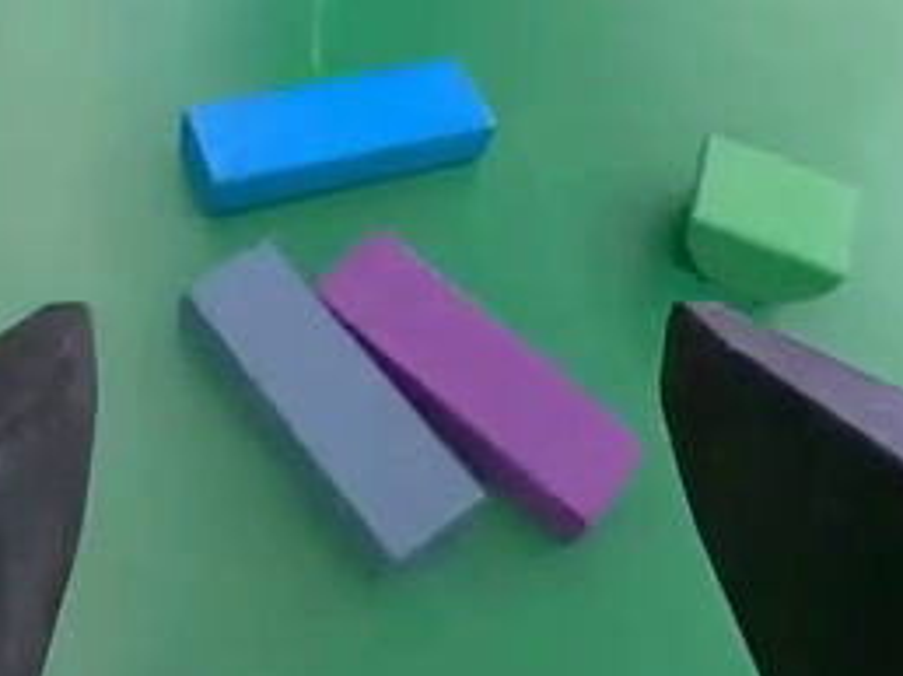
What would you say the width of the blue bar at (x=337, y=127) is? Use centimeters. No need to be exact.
3
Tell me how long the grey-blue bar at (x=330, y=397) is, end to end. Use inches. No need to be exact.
3
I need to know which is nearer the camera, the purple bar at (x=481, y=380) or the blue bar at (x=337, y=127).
purple bar
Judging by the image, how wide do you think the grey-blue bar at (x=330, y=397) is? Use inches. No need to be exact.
1
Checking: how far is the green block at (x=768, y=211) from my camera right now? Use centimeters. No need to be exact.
27
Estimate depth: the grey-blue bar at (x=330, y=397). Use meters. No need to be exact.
0.24
